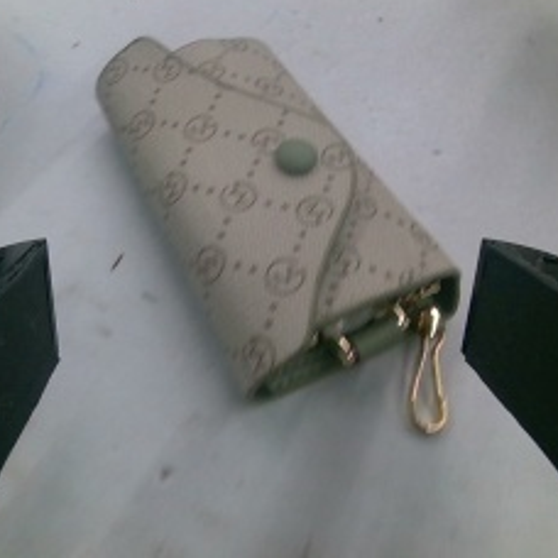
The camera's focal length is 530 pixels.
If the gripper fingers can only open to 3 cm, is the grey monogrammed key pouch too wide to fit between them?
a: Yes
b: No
a
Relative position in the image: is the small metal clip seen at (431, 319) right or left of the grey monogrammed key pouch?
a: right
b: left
a
